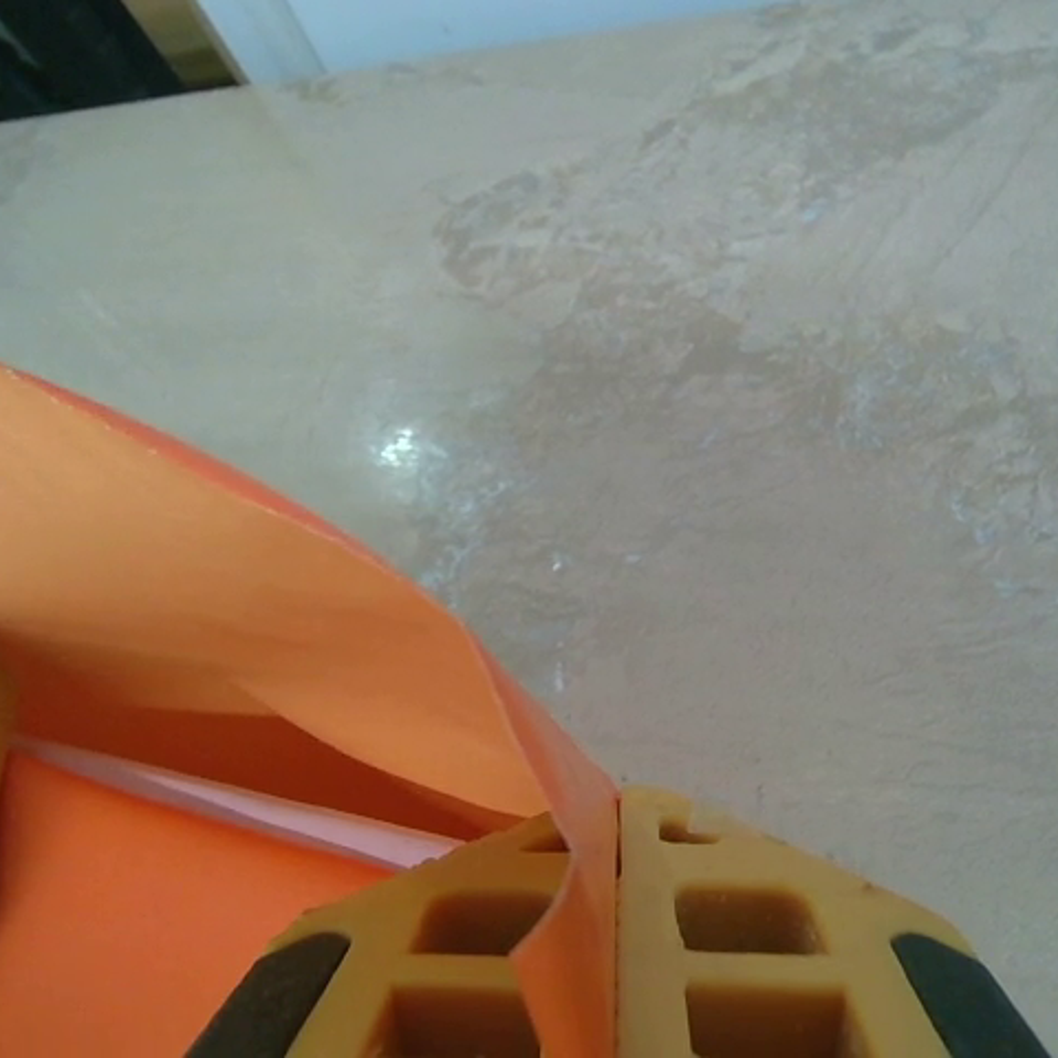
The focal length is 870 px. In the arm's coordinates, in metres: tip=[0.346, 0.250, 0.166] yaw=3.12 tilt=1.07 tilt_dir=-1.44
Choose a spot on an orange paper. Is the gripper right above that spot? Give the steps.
Orange paper: at (179, 618)
Going straight down, the gripper lands at: (784, 980)
Offset right in the picture ≈ -0.059 m
Offset up in the picture ≈ 0.029 m
Picture right, in the arm's axes = (cos(yaw), sin(yaw)) = (cos(3.12), sin(3.12)) = (-1.000, 0.022)
Picture up, in the arm's axes = (-sin(yaw), cos(yaw)) = (-0.022, -1.000)
Move = offset right × picture right + offset up × picture up = -0.059 × (-1.000, 0.022) + 0.029 × (-0.022, -1.000) = (0.058, -0.030) m
Goal = tip + move = (0.346, 0.250) + (0.058, -0.030) = (0.404, 0.220) m
Length of the move = √(0.058² + (-0.030)²) = 0.065 m
Lined up (within 0.02 m)? 0.065 ≥ 0.02, so no
